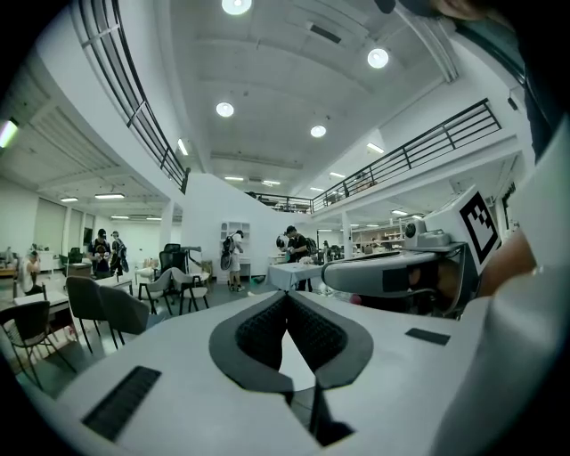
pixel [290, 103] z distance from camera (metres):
4.27
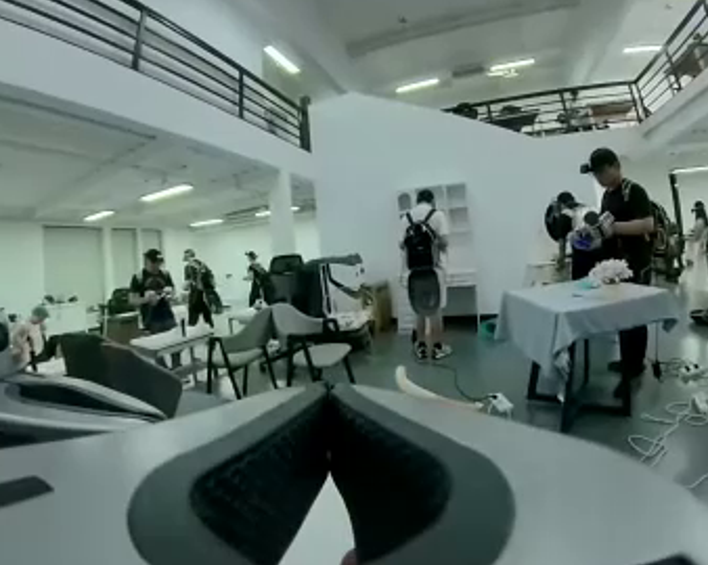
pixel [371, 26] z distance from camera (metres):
6.00
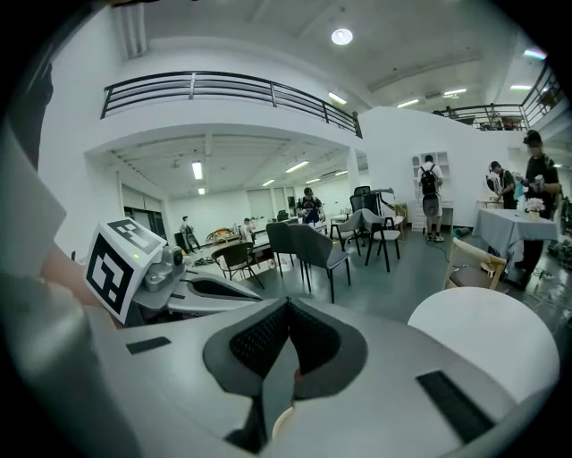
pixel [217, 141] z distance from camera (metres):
2.49
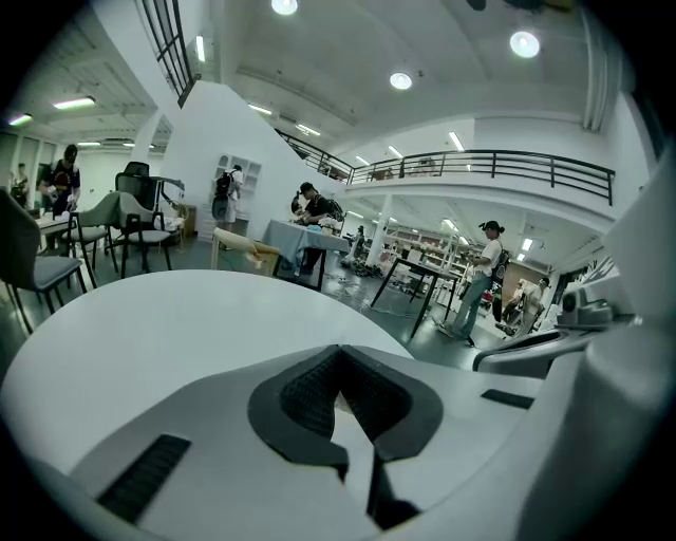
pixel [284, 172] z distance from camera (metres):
3.84
